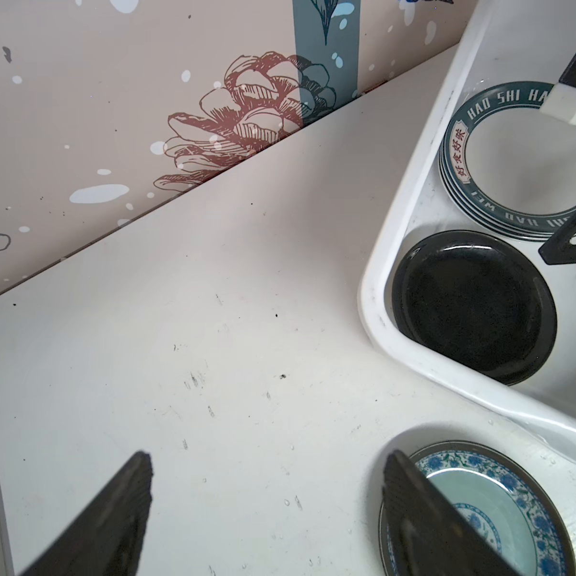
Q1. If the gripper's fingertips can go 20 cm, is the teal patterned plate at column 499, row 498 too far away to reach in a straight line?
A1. Yes

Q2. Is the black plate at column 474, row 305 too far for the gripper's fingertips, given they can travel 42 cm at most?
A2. No

